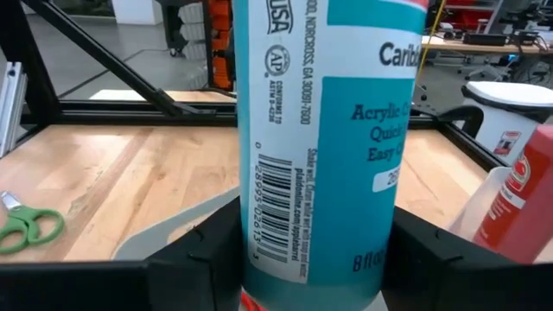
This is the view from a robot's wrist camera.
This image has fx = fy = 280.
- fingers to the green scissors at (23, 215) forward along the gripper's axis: 6.4 inches
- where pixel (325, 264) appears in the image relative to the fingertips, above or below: below
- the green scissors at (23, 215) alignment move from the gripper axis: 11.3 inches to the left / 4.3 inches down
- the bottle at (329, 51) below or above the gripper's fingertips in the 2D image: above
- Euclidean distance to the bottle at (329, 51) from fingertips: 2.6 inches
